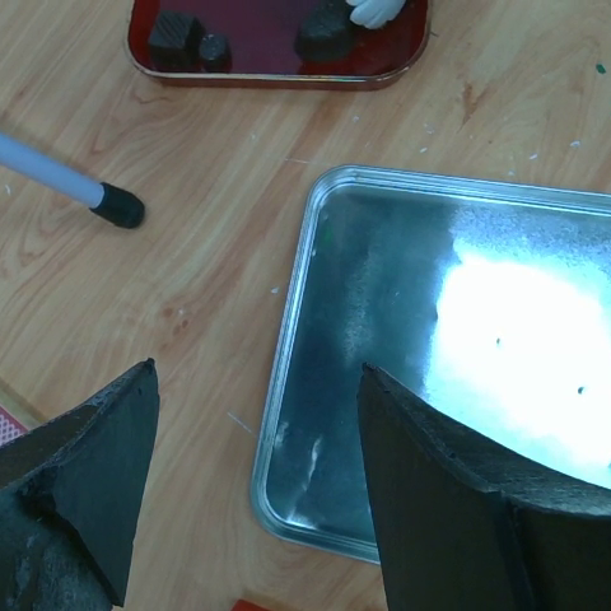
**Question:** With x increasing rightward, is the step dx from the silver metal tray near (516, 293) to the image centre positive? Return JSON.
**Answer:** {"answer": "no"}

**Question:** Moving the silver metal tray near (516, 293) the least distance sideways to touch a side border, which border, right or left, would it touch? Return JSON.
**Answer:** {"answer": "right"}

